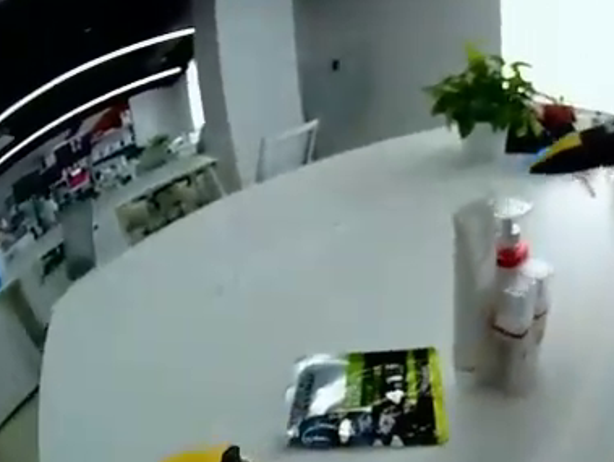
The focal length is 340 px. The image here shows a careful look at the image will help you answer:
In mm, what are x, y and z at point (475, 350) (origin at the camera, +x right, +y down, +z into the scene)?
(139, 99, 248)

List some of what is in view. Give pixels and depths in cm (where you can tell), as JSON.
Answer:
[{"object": "potted plant", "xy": [488, 94], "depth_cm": 86.6}, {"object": "white tube", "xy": [472, 284], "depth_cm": 22.1}, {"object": "red band", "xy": [512, 243]}, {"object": "white oval table", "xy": [245, 292], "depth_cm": 54.8}]

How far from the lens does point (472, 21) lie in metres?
1.901

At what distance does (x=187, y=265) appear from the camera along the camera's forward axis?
2.382 feet

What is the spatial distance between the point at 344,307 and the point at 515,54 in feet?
7.302

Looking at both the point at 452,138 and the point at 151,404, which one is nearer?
the point at 151,404

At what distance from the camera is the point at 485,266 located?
0.733ft

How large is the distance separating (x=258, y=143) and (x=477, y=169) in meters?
2.200

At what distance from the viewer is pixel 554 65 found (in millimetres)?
1580

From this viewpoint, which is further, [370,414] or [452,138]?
[452,138]

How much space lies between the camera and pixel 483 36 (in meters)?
1.885

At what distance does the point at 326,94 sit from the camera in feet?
10.477

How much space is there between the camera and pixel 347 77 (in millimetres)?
2930

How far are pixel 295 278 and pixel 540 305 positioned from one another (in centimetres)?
38.3

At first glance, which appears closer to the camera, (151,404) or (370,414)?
(370,414)

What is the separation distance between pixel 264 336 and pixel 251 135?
8.342 ft

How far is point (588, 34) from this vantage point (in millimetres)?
1318

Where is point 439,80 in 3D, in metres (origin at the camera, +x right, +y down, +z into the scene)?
(0.882, -1.170, 2.275)
